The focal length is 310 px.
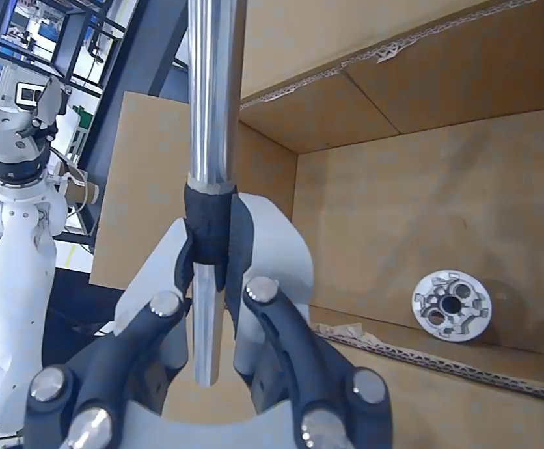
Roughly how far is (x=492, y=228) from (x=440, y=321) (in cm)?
10.5

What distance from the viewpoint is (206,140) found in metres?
0.100

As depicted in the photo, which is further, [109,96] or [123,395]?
[109,96]

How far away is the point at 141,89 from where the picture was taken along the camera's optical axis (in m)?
0.705

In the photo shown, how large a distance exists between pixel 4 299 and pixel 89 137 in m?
0.571

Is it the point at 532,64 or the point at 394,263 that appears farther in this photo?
the point at 394,263

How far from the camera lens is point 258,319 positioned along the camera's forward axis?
8.6cm

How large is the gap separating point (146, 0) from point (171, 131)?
0.760m

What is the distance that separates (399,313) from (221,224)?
12.12 inches

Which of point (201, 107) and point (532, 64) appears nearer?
point (201, 107)

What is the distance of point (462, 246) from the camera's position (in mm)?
340

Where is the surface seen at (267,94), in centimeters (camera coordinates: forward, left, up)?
(33.8, 0.6, 13.7)

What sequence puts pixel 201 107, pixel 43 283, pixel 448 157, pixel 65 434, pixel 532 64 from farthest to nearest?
pixel 43 283
pixel 448 157
pixel 532 64
pixel 201 107
pixel 65 434

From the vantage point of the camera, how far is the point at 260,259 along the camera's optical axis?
9.9 centimetres

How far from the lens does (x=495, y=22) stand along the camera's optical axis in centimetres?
21.7

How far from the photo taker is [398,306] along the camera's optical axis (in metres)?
0.369

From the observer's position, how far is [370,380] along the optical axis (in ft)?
0.245

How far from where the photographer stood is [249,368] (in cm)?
9.6

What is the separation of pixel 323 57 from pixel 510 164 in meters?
0.207

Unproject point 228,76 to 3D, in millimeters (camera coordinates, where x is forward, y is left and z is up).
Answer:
(90, 13, 43)

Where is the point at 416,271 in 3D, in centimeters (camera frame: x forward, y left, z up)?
(36.3, -15.1, -5.2)

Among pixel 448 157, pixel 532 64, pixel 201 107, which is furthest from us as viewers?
pixel 448 157

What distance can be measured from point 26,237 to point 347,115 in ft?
1.725
